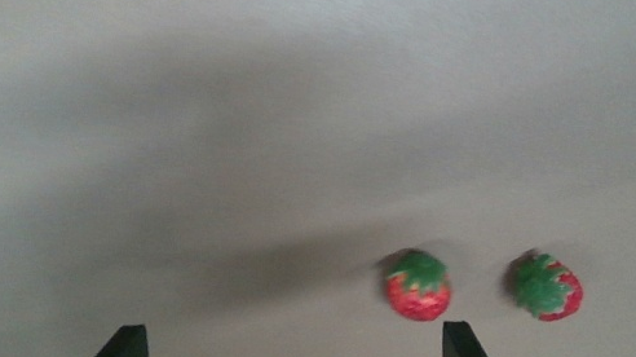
width across the small red strawberry at pixel (419, 291) (centimetres): 2.9
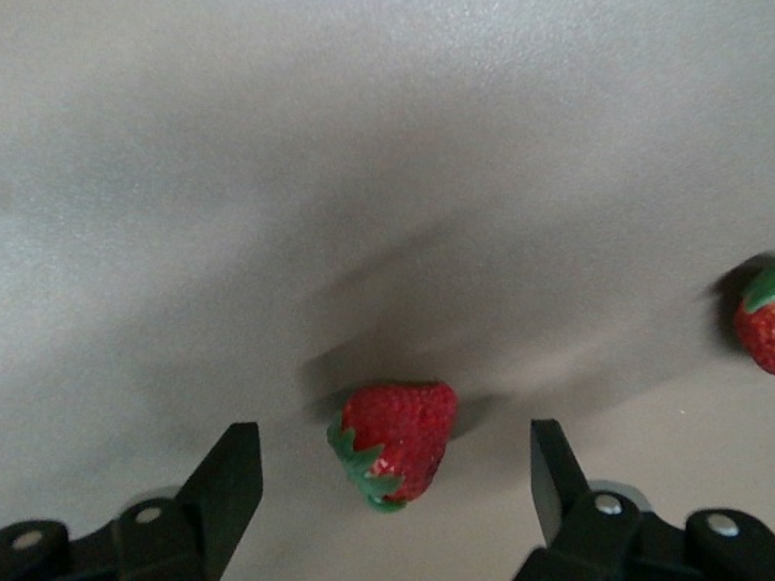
width across the red strawberry at pixel (388, 435) (centimetres): 3.0
